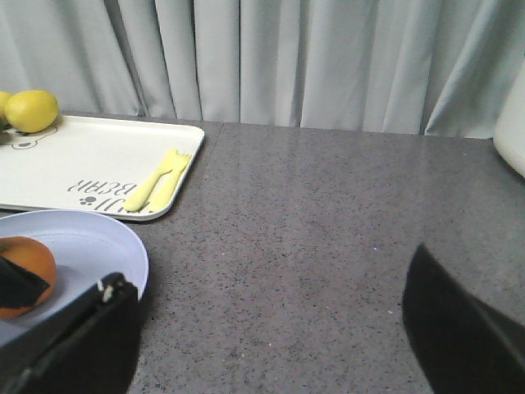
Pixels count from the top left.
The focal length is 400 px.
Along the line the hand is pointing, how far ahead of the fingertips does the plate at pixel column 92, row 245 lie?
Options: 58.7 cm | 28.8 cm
28.8 cm
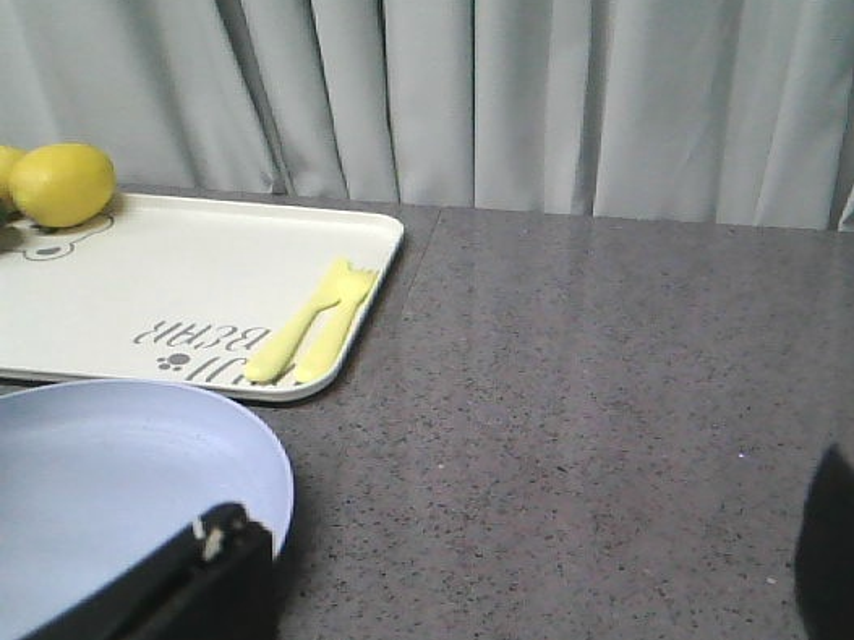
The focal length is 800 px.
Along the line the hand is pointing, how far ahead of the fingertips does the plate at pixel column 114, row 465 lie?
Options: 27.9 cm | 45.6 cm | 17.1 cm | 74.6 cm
27.9 cm
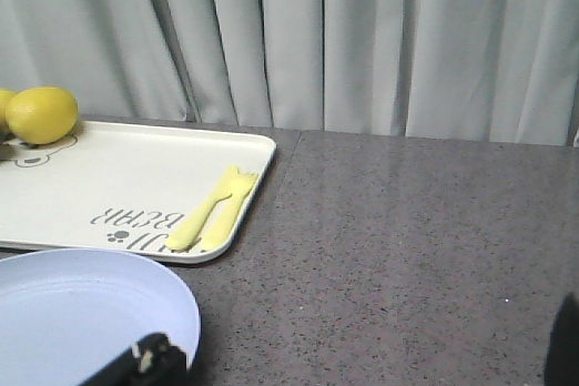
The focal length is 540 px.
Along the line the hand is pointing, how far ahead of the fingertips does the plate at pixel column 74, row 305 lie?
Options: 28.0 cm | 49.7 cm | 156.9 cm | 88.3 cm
28.0 cm
